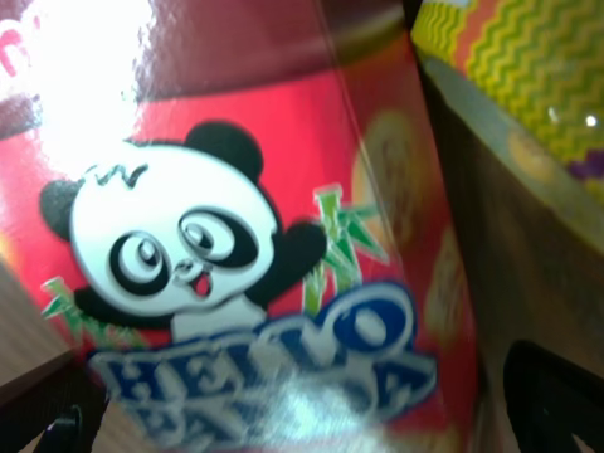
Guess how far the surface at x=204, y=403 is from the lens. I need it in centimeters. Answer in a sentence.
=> The depth of the surface at x=204, y=403 is 7.3 cm.
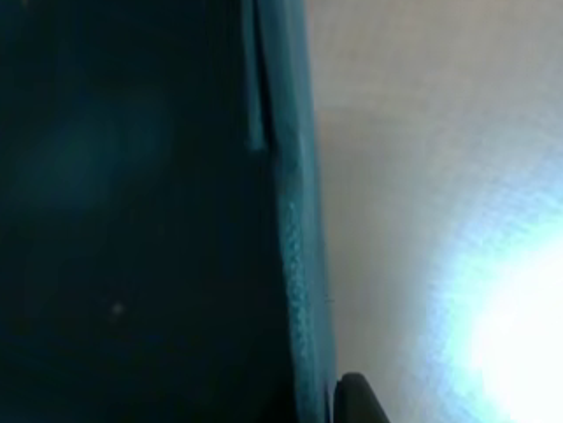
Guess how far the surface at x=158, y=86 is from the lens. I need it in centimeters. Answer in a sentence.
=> The depth of the surface at x=158, y=86 is 14.2 cm.
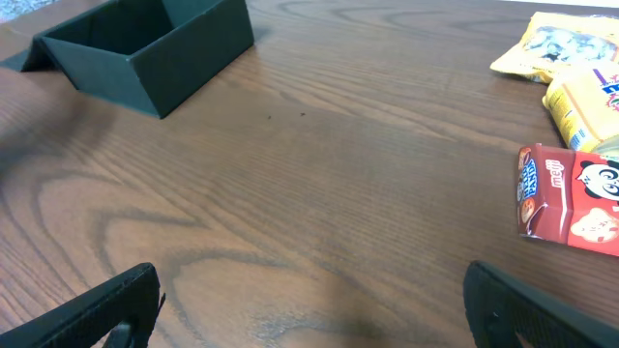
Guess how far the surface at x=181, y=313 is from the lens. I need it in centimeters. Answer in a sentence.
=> The depth of the surface at x=181, y=313 is 22.2 cm.
